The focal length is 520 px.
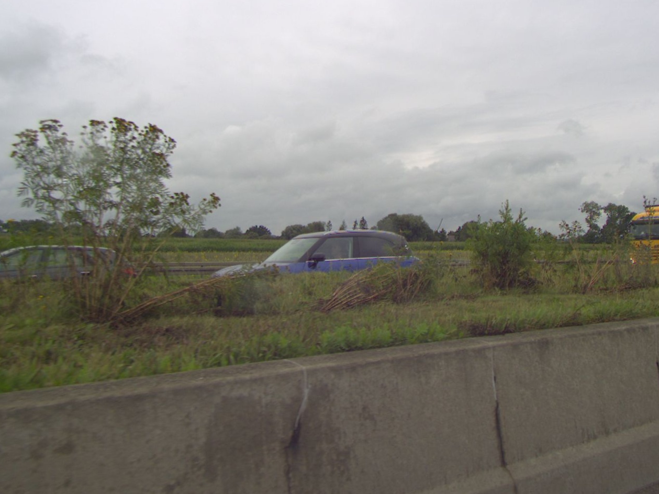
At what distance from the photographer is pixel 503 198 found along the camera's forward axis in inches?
218

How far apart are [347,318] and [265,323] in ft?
1.68

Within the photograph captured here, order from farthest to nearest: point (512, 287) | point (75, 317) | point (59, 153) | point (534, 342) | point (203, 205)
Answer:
point (512, 287) > point (203, 205) > point (59, 153) > point (75, 317) > point (534, 342)

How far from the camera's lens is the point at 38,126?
3533 mm

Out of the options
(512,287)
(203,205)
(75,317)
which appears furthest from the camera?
(512,287)

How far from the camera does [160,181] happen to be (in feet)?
12.1

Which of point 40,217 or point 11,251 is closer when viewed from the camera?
point 40,217

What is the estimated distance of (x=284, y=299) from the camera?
166 inches

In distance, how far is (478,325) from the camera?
10.0 feet

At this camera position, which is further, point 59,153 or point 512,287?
point 512,287

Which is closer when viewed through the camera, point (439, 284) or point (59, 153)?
point (59, 153)

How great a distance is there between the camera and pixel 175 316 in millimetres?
3469

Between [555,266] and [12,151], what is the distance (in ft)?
20.4

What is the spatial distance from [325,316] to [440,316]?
2.79 feet

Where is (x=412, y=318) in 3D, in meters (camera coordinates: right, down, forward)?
(0.56, 0.47, 3.53)

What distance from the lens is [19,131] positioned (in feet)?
11.0

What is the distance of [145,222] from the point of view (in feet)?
12.8

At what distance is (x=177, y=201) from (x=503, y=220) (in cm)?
350

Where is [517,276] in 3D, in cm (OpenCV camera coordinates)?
(202, 30, 553)

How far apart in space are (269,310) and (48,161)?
1860 mm

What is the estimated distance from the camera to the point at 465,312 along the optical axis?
3.61 m

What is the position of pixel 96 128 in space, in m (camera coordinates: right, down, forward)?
(-1.58, -0.77, 3.47)

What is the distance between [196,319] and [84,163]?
1.46 m
